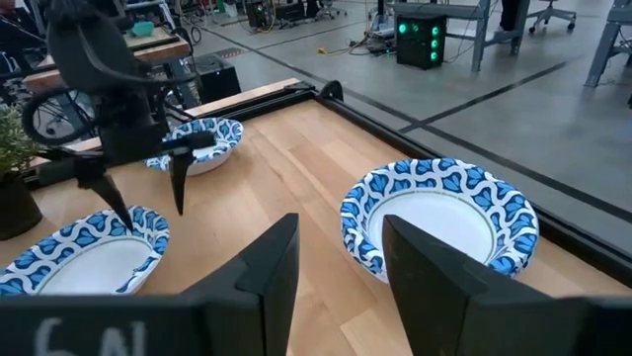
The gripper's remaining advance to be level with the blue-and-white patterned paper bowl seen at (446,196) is 26cm.
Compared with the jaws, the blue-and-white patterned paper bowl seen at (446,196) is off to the right.
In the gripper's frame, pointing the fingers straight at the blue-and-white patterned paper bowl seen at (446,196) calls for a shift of 15cm to the right and 10cm down.
